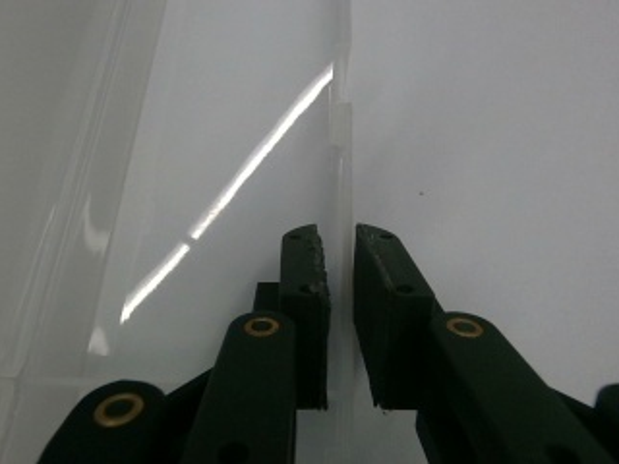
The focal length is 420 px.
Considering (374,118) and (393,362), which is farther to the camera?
(374,118)

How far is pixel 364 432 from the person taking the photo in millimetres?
90

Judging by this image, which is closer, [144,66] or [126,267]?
[126,267]

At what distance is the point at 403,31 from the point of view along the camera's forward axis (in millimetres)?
157

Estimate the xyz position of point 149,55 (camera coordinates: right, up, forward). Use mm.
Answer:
(-61, 68, 158)

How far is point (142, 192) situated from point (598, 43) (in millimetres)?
167

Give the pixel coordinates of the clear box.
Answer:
(339,124)

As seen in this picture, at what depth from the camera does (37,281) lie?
0.379 feet

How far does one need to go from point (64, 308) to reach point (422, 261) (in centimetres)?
9.9

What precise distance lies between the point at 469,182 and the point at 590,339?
54 millimetres

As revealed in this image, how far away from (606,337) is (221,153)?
4.88 inches

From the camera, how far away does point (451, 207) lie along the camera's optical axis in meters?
0.128

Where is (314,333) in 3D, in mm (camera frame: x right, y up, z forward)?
(1, -18, 75)

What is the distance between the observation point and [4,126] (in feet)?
0.491

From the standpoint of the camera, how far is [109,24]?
6.55 inches

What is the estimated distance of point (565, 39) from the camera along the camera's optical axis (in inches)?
5.96

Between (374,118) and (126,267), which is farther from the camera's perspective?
(374,118)

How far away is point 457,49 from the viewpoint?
15.2cm
